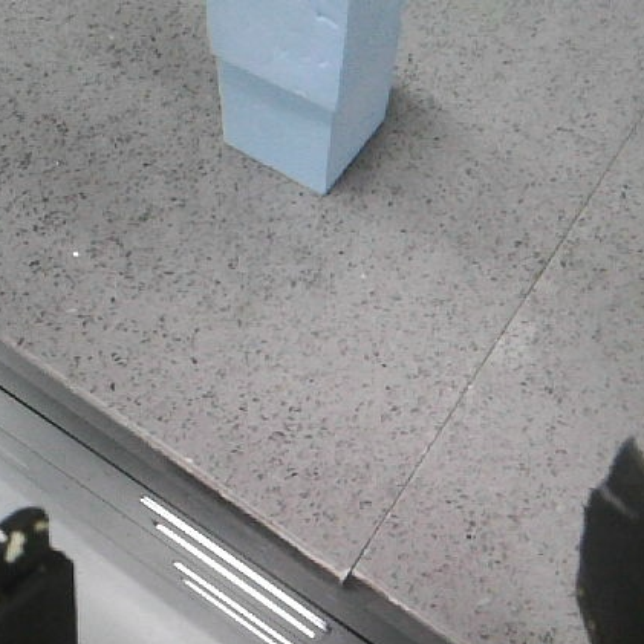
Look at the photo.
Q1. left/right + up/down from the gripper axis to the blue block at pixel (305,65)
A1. left 0.5 cm; up 7.1 cm

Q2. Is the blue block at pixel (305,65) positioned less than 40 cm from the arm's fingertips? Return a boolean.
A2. true

